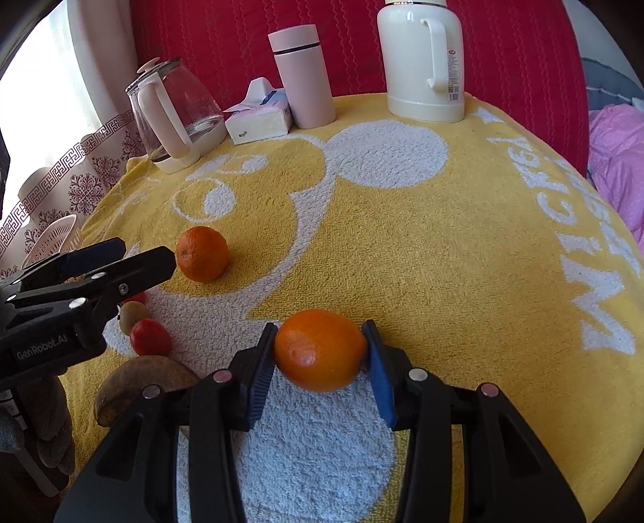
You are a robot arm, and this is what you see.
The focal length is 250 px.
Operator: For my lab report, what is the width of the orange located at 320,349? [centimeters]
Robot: roughly 3.8 centimeters
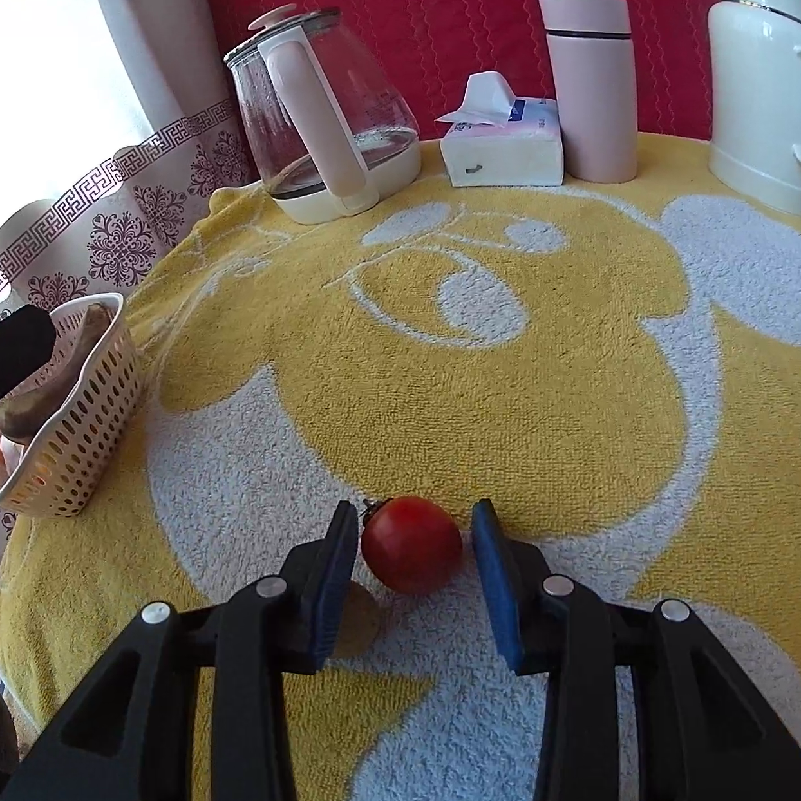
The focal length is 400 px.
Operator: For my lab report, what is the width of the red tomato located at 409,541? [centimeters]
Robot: roughly 2.7 centimeters
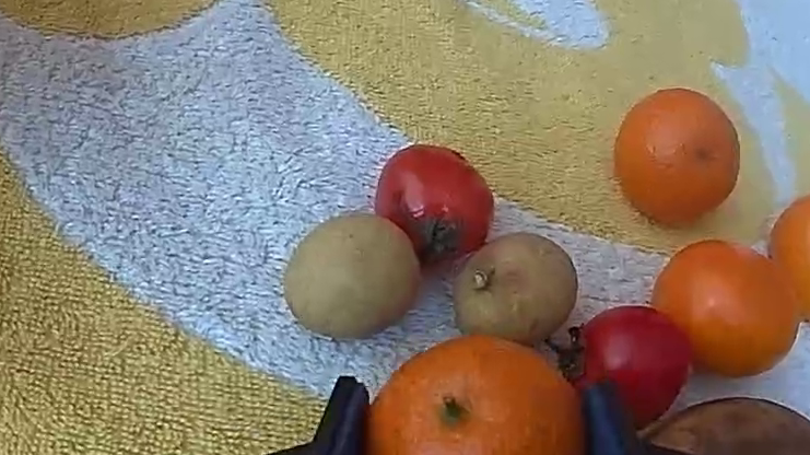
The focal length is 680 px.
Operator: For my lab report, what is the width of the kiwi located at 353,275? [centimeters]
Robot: roughly 2.8 centimeters
